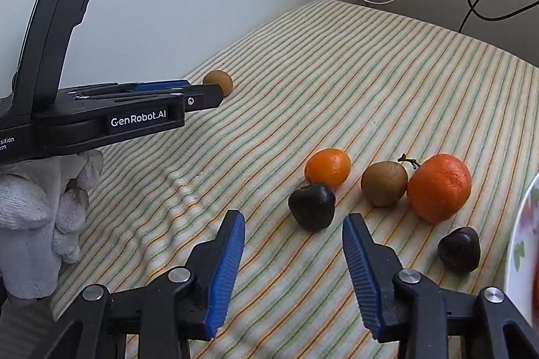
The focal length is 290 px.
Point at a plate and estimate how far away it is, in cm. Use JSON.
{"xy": [522, 226], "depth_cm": 10.1}
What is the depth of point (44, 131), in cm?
9.8
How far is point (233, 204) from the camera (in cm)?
17.9
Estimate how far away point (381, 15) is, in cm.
31.5
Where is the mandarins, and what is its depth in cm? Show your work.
Location: (327, 168)
Edge pixels: (307, 160), (349, 174)
Apparent size = √((349 - 307)² + (174 - 160)²) = 44 px
Real size ≈ 2.6 cm
Distance from the camera = focal length · real size / apparent size = 290 · 2.6 / 44 = 17.1 cm
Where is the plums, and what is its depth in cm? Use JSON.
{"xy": [312, 206], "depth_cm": 14.9}
